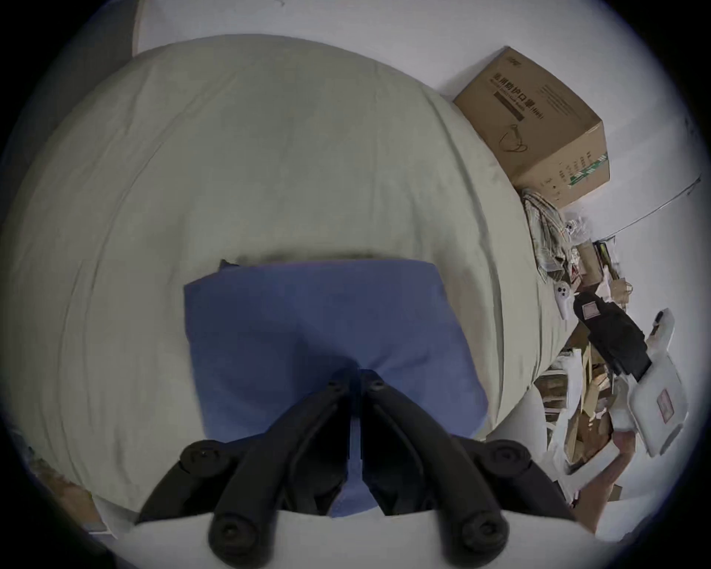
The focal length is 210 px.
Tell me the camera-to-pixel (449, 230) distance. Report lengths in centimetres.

26.4

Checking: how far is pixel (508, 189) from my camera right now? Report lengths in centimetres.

51.5

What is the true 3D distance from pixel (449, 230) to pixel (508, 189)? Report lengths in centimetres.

49.9

